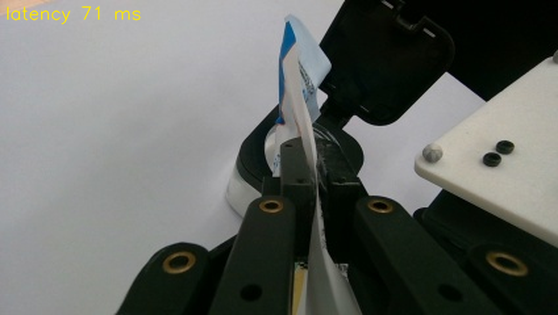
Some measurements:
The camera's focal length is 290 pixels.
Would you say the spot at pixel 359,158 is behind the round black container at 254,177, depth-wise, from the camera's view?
Yes.

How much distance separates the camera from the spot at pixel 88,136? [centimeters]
Around 23.7 cm.

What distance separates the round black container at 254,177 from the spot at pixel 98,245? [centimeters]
Around 12.9 cm.

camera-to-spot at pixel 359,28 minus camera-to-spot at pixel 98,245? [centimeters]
Around -2.7 cm.

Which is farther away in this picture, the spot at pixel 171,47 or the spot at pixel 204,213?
The spot at pixel 171,47.

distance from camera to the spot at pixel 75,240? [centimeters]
Around 20.0 cm.

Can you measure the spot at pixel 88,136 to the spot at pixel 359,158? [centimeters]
Around 21.9 cm.

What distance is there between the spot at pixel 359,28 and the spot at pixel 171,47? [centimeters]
Around 21.2 cm.

